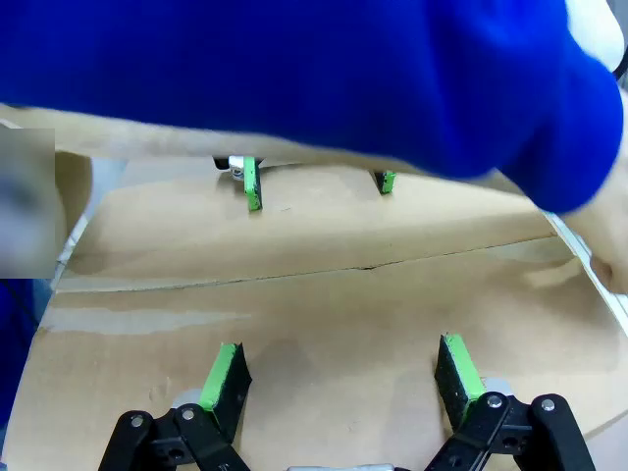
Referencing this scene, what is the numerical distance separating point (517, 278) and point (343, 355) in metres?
0.189

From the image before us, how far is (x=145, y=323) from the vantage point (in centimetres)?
29.7

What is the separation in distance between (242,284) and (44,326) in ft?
0.746

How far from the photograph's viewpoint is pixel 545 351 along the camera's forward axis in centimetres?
24.8

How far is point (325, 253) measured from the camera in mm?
347

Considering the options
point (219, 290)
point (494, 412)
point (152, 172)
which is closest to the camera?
point (494, 412)

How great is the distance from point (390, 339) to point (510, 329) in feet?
0.359

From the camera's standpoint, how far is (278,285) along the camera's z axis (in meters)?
0.321

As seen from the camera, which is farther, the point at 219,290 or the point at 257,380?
the point at 219,290

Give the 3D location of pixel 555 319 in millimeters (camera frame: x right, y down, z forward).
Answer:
(222, 72, 270)

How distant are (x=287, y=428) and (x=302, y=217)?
0.230 metres

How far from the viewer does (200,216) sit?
0.407 metres

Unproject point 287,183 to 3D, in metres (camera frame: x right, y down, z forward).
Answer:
(-0.034, -0.073, 0.445)

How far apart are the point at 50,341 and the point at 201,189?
0.877ft

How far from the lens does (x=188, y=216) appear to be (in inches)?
16.08

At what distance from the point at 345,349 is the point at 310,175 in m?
0.253

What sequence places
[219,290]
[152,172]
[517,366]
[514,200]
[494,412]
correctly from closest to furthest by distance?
1. [494,412]
2. [517,366]
3. [219,290]
4. [514,200]
5. [152,172]

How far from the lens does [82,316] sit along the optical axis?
303 millimetres

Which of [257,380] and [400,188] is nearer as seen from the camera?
[257,380]

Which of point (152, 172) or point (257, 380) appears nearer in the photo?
point (257, 380)

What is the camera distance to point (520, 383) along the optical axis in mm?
231

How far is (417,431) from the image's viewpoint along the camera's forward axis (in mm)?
214

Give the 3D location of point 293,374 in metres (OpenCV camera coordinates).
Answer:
(-0.015, 0.101, 0.256)
